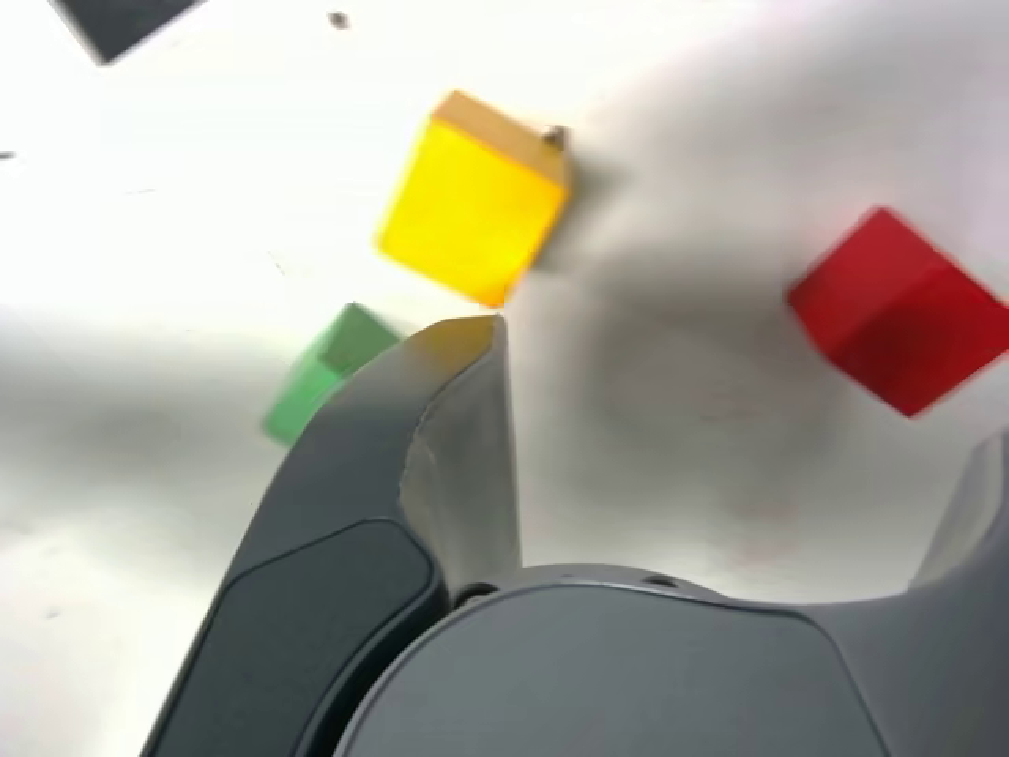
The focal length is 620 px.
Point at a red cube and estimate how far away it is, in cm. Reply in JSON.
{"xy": [899, 311], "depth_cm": 16.8}
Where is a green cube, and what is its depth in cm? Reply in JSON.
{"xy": [323, 376], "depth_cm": 19.5}
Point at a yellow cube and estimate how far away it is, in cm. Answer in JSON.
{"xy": [473, 199], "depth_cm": 15.9}
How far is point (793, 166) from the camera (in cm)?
18.6
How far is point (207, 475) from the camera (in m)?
0.284
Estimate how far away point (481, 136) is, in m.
0.157
